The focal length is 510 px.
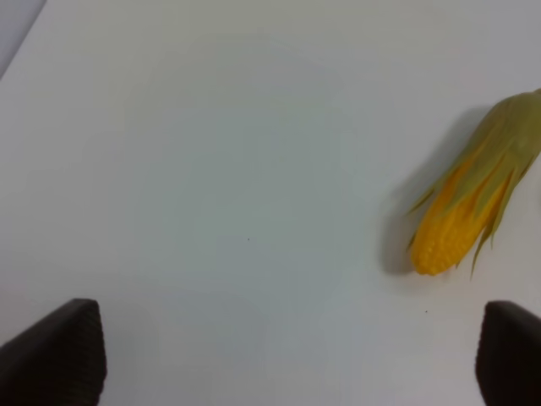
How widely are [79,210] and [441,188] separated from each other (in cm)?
27.8

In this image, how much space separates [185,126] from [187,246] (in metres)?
0.115

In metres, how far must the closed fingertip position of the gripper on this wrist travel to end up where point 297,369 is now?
0.239

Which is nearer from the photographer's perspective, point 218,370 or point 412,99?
point 218,370

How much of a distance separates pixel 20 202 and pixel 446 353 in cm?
33.8

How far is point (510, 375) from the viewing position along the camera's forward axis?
109mm

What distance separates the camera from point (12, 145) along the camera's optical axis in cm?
43.3

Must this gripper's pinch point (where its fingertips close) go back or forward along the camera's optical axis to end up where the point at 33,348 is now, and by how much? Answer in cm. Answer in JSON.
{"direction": "back", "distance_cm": 2.9}

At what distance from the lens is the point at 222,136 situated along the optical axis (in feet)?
1.455

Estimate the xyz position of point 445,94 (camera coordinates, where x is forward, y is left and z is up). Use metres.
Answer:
(0.460, -0.152, 0.100)

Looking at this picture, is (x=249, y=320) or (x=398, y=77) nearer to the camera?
(x=249, y=320)

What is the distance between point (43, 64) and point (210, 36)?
156 mm

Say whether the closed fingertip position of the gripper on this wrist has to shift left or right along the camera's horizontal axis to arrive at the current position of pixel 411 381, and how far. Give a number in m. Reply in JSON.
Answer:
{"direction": "right", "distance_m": 0.088}

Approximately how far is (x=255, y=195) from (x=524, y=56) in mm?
285

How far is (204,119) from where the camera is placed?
0.451 meters

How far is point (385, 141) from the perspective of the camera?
441mm

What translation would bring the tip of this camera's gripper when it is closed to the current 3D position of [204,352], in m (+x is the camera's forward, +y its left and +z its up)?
(0.228, 0.052, -0.070)

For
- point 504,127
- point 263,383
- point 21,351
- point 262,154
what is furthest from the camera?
point 262,154

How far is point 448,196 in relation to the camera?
1.181 ft

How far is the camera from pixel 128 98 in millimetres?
461

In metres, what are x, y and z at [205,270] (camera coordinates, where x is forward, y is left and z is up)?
(0.382, 0.052, -0.048)

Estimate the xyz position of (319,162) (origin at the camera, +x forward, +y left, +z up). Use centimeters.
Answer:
(43.3, -3.7, 3.7)

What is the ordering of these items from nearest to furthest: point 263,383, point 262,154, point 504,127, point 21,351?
point 21,351, point 263,383, point 504,127, point 262,154

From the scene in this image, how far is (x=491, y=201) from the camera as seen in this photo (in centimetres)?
36.2

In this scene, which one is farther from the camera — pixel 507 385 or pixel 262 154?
pixel 262 154

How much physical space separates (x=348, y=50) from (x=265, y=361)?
29.3 centimetres

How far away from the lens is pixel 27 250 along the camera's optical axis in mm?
385
